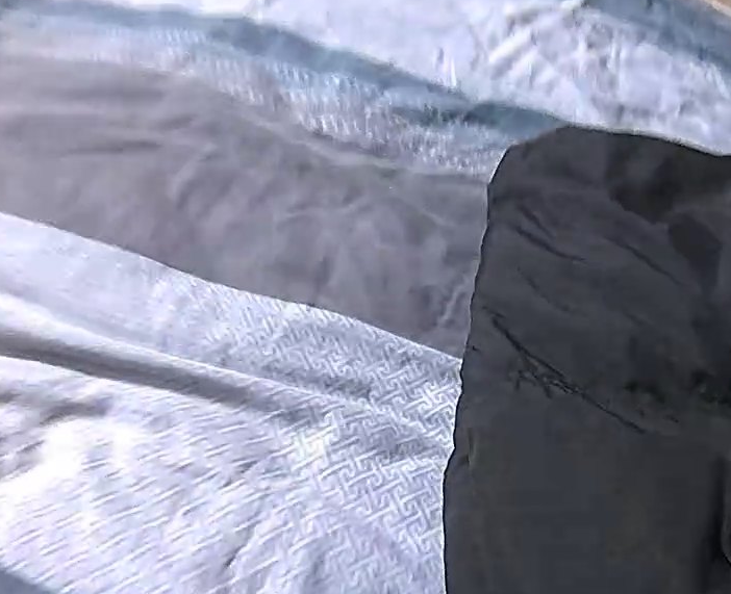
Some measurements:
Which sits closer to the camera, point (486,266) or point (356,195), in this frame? point (486,266)
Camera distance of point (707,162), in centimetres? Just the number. 26.1
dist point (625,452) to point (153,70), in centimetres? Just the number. 39.7
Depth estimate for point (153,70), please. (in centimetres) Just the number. 41.8
